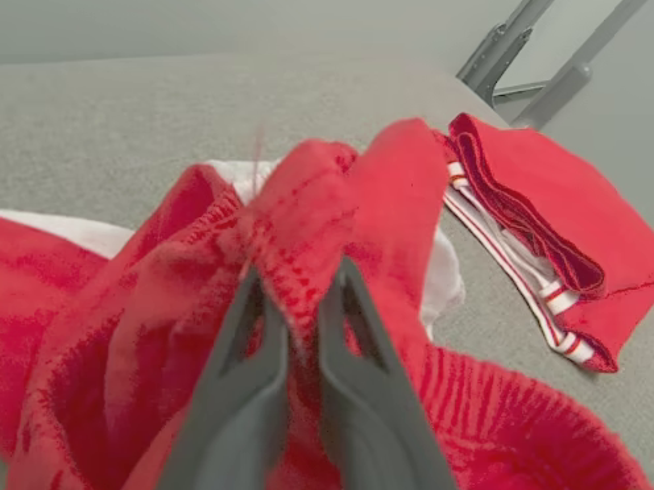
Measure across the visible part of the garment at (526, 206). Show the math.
Real size: about 18.4 cm
Endpoints: (450, 124), (636, 326)
Apparent size = sqrt((636 - 450)^2 + (326 - 124)^2) = 275 px
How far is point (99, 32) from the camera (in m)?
0.697
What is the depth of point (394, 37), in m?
1.033
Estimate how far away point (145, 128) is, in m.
0.348
